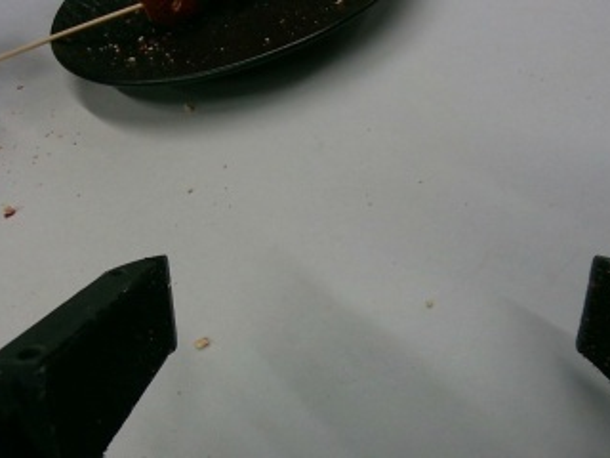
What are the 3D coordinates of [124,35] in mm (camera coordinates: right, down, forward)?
(-98, -106, 233)

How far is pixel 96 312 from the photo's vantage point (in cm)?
6.8

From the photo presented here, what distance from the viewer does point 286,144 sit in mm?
171

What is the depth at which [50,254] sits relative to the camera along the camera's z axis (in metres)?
0.167

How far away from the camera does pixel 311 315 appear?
125 mm

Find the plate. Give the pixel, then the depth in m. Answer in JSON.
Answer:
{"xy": [220, 48], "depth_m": 0.200}

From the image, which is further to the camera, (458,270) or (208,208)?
(208,208)

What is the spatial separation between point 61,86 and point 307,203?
7.15 inches

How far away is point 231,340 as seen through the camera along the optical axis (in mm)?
126

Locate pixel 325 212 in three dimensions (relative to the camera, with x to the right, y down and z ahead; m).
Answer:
(0.007, -0.006, 0.146)

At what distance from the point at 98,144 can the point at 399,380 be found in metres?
0.174

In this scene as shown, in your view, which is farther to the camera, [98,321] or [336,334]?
[336,334]

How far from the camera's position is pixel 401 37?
19.5 cm

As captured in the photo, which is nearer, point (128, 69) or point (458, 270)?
point (458, 270)

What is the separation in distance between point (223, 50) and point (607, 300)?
0.182 meters

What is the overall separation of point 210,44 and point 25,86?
12.6 cm

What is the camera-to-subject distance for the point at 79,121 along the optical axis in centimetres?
21.8

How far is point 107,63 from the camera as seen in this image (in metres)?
0.208
